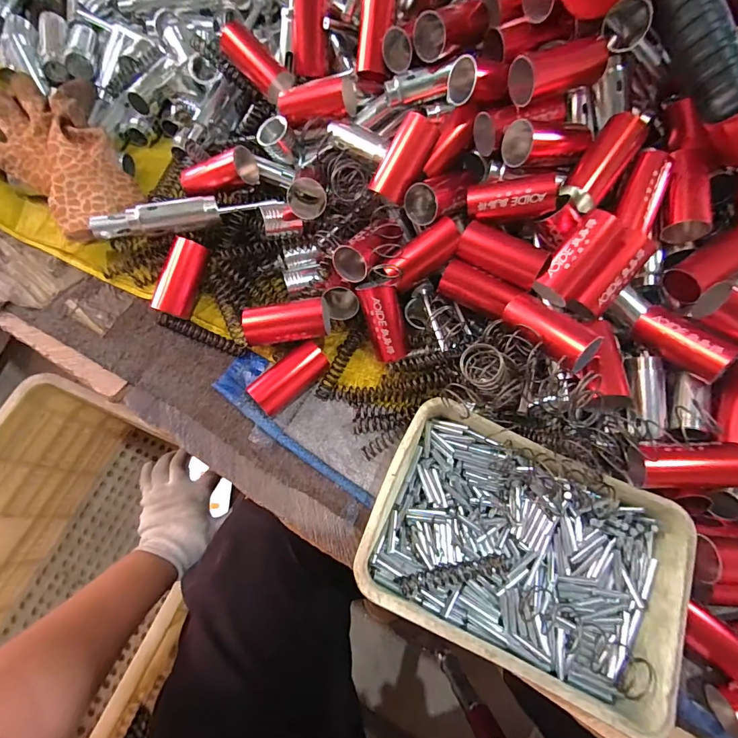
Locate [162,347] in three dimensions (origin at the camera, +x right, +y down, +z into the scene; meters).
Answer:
(-0.171, -0.018, 0.338)

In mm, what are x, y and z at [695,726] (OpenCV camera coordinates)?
(211, 231, 263)

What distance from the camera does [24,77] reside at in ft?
1.264

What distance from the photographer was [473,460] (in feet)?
0.984

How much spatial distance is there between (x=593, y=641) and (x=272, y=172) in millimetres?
437

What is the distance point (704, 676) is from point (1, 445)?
824 millimetres

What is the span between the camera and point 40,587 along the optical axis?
76.0cm

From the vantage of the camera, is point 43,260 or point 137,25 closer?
point 43,260

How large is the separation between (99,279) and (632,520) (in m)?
0.469

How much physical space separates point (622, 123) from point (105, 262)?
16.63 inches

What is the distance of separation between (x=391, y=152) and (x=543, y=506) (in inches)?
11.12

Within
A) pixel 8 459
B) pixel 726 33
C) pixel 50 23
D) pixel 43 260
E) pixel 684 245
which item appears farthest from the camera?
pixel 8 459

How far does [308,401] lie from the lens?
0.329 metres

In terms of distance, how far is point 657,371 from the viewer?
0.301m

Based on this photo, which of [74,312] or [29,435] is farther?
[29,435]

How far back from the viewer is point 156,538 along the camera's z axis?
0.469 m

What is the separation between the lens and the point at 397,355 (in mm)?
326

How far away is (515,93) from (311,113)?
17.2 cm

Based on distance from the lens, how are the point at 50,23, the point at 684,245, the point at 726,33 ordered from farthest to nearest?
the point at 50,23 > the point at 684,245 > the point at 726,33

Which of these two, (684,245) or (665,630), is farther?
(684,245)

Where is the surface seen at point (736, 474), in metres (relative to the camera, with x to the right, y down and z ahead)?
(0.237, 0.068, 0.262)

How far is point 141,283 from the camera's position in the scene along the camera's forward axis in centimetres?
35.1

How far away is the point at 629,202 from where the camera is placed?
0.292 metres
